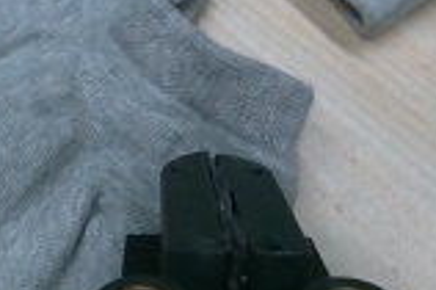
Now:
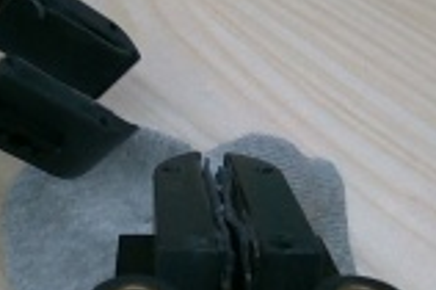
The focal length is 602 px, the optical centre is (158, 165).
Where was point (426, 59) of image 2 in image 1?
out of view
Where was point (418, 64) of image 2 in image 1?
out of view
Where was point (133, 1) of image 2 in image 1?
out of view
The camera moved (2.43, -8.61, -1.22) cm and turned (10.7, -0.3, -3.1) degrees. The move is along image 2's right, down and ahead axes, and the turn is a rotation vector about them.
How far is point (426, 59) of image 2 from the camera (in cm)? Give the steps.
In image 1: out of view, so can't triangulate
Estimated depth ~ 22.6 cm
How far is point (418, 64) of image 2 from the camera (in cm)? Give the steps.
In image 1: out of view, so can't triangulate
Estimated depth ~ 22.4 cm
